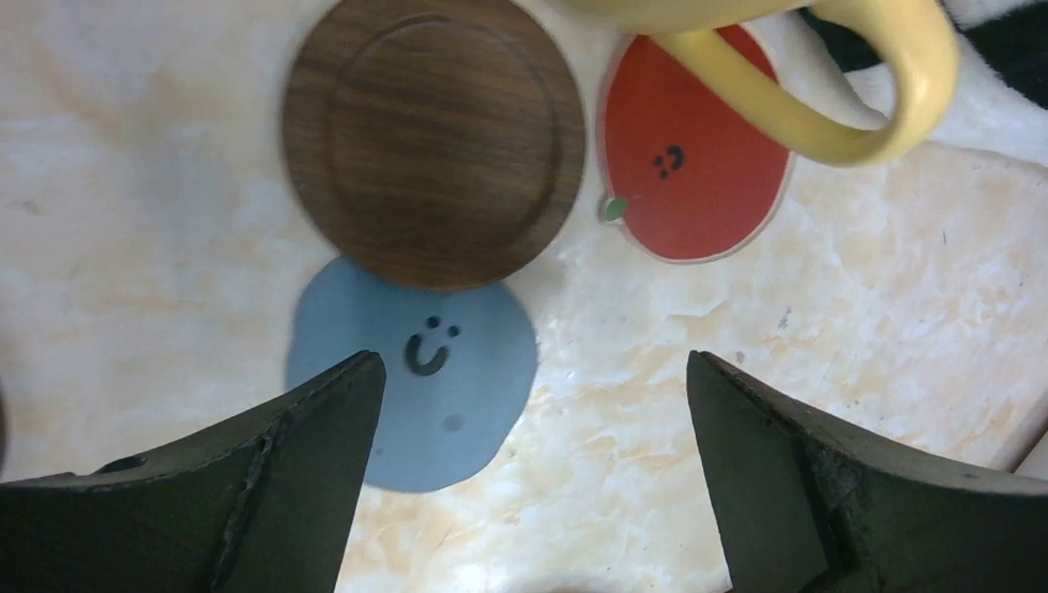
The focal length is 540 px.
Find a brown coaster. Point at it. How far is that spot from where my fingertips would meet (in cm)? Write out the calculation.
Where the fingertips would meet: pixel (532, 366), depth ~ 14.9 cm
Brown coaster: pixel (434, 126), depth ~ 15.5 cm
Forward = object depth - fingertip depth = 15.5 - 14.9 = 0.6 cm
Right of the fingertips ~ -2.9 cm
Down from the fingertips ~ -6.9 cm
Total distance = sqrt(forward**2 + right**2 + down**2) = sqrt(0.6**2 + (-2.9)**2 + (-6.9)**2) = 7.5 cm
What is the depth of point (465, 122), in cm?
15.7
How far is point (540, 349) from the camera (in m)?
0.192
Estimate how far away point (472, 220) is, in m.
0.165
